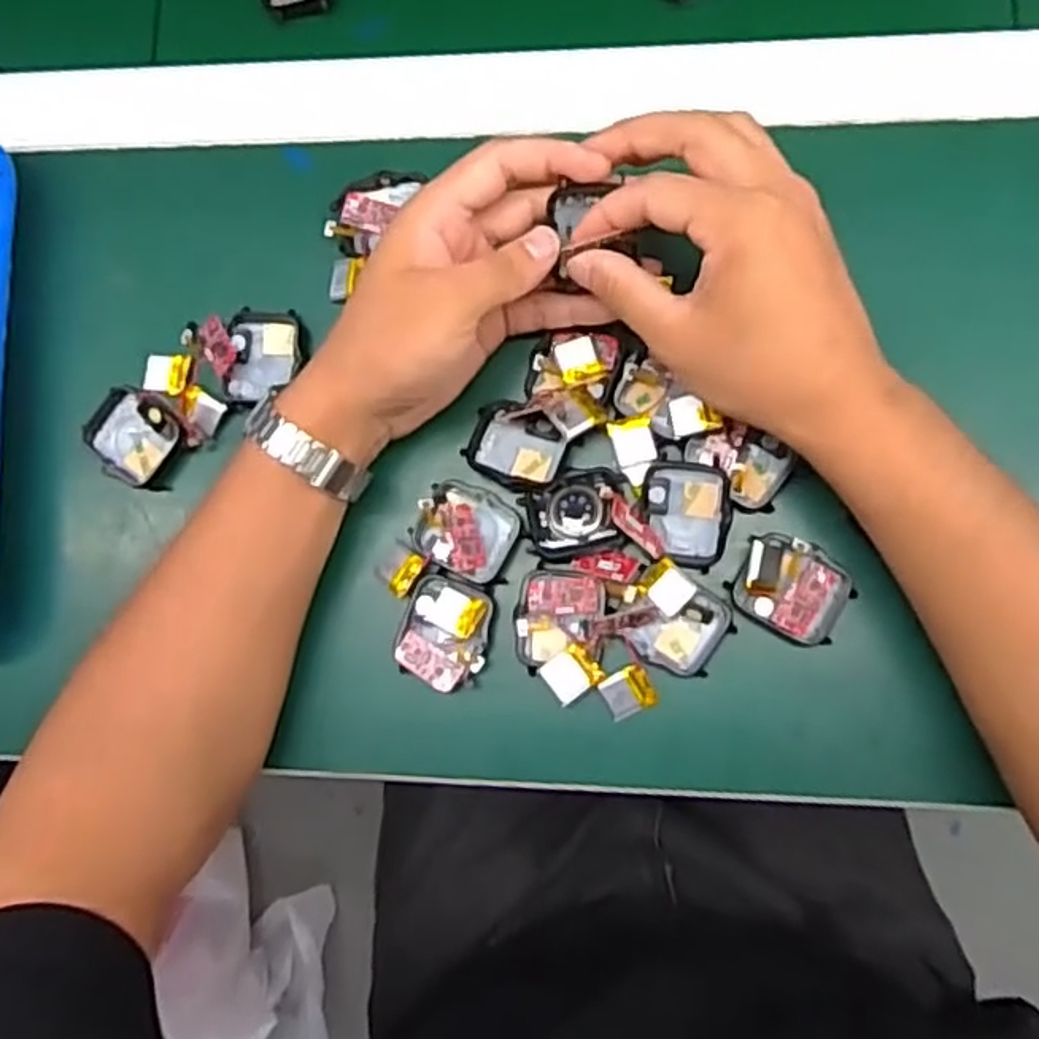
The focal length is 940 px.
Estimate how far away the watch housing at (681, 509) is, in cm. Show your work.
Edge pixels: (687, 462), (687, 567)
True span ≈ 4.6 cm
Apparent span = 567 - 462 = 105 px
Depth = focal length × true span / apparent span = 940 × 4.6 / 105 = 41.2 cm
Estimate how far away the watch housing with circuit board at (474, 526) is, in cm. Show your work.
Edge pixels: (418, 504), (511, 553)
True span ≈ 4.7 cm
Apparent span = √((511 - 418)² + (553 - 504)²) = 105 px
Depth = focal length × true span / apparent span = 940 × 4.7 / 105 = 42.1 cm
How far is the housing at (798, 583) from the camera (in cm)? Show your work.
Edge pixels: (742, 562), (842, 613)
True span ≈ 4.8 cm
Apparent span = √((842 - 742)² + (613 - 562)²) = 112 px
Depth = focal length × true span / apparent span = 940 × 4.8 / 112 = 40.3 cm
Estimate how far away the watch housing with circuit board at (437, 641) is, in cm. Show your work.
Edge pixels: (464, 583), (428, 686)
True span ≈ 4.8 cm
Apparent span = √((464 - 428)² + (686 - 583)²) = 109 px
Depth = focal length × true span / apparent span = 940 × 4.8 / 109 = 41.4 cm
